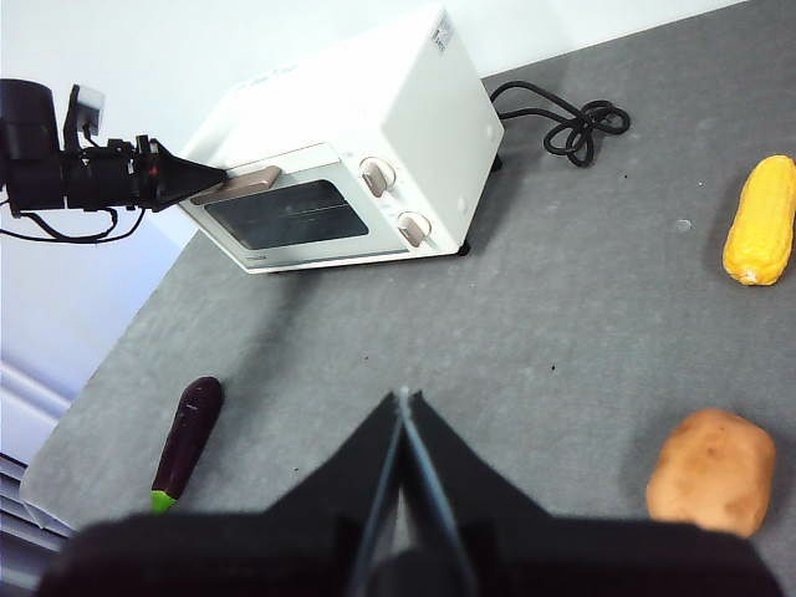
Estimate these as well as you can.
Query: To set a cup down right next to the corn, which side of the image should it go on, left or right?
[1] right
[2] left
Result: [1] right
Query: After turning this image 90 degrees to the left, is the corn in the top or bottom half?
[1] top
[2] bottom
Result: [1] top
